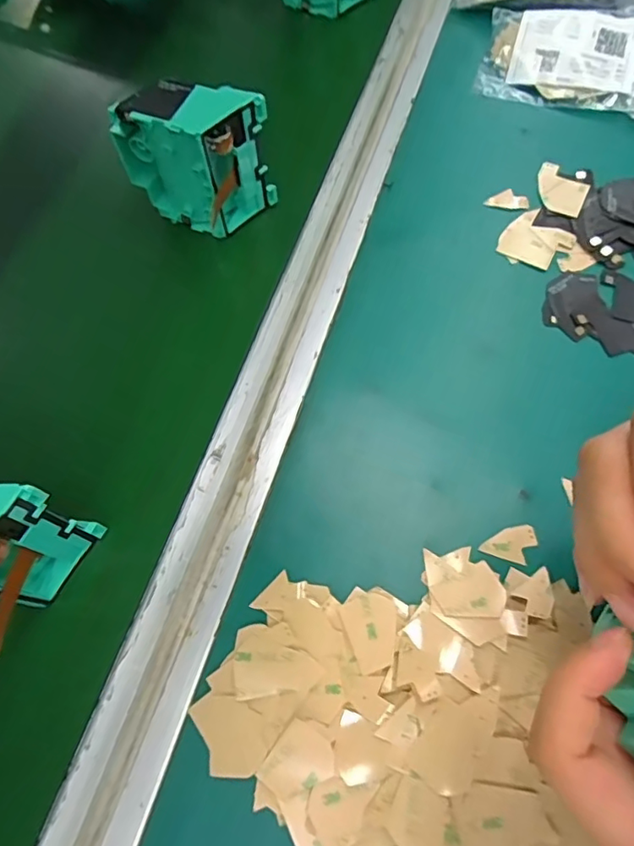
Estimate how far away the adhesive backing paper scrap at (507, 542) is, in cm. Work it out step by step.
Opposite edges: (479, 546), (537, 546)
Actual size ≈ 2.7 cm
Size in the image = 537 − 479 = 58 px
Focal length ≈ 530 px
Distance = focal length × actual size / size in the image = 530 × 2.7 / 58 = 24.7 cm
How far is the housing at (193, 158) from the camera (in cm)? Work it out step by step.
Opposite edges: (108, 114), (267, 114)
Actual size ≈ 9.2 cm
Size in the image = 267 − 108 = 159 px
Distance = focal length × actual size / size in the image = 530 × 9.2 / 159 = 30.7 cm
